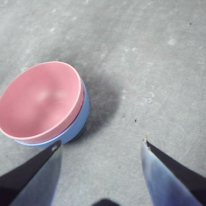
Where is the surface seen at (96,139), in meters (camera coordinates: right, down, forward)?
(-0.011, 0.065, 0.367)

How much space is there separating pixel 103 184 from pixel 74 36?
360 millimetres

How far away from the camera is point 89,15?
1.804 feet

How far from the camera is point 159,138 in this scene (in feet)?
1.098

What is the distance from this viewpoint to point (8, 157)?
1.315 ft

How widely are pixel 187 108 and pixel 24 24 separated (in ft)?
1.689

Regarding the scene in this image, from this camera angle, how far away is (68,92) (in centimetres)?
39.8

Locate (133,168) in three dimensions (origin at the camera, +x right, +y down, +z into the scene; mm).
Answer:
(47, 102, 324)

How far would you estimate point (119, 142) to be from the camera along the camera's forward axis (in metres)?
0.352

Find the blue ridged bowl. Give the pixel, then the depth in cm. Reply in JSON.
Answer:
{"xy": [77, 122], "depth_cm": 31.2}

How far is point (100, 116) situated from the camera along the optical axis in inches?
15.26

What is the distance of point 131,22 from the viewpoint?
48.7cm

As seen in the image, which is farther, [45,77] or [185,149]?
[45,77]

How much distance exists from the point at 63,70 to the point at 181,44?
0.234 m

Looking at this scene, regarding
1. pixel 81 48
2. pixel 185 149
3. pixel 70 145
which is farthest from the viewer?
pixel 81 48

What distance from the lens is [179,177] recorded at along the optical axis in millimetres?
85

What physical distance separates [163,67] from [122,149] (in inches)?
6.89

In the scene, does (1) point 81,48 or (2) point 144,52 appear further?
(1) point 81,48
